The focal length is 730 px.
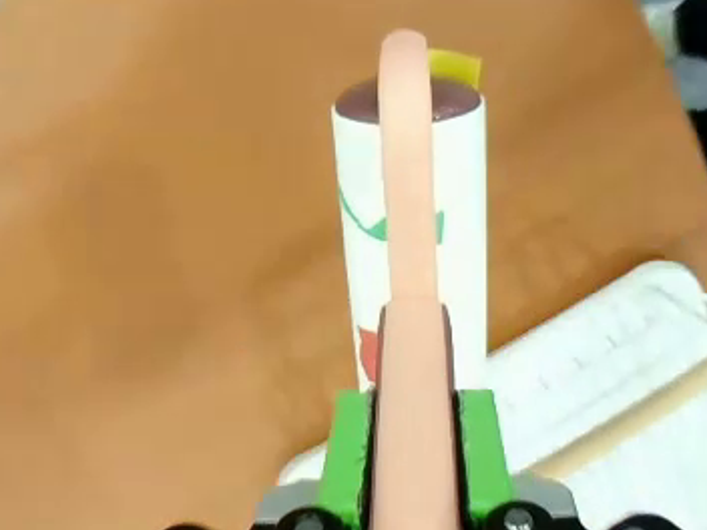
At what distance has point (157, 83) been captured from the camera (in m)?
0.387

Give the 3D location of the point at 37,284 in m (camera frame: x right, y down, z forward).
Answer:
(-0.192, 0.013, 0.414)

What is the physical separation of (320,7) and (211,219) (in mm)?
135

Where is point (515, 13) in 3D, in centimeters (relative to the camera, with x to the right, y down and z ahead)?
(9.2, -14.5, 39.4)

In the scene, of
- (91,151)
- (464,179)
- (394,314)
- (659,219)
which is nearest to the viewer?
(394,314)

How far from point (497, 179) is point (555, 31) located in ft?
0.313

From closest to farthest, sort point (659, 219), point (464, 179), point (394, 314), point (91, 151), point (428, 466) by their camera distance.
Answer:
point (428, 466)
point (394, 314)
point (464, 179)
point (91, 151)
point (659, 219)

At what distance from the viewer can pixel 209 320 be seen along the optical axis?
433 millimetres

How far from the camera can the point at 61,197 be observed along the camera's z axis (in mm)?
400

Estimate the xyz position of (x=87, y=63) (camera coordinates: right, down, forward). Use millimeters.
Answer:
(-150, -111, 379)

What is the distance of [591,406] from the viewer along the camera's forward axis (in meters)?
0.479

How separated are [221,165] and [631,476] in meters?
0.371

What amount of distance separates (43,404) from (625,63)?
1.396ft

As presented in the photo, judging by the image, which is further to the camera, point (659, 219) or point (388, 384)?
point (659, 219)

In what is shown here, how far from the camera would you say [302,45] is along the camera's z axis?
15.31 inches

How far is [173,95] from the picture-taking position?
0.390 m

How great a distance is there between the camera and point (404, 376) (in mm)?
135

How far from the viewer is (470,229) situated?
0.178 metres

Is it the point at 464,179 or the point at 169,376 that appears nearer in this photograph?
the point at 464,179

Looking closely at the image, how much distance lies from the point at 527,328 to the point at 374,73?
19.0 centimetres

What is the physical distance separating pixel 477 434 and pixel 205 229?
31.2 cm

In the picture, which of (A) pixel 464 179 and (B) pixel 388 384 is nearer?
(B) pixel 388 384

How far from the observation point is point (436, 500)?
0.373 feet
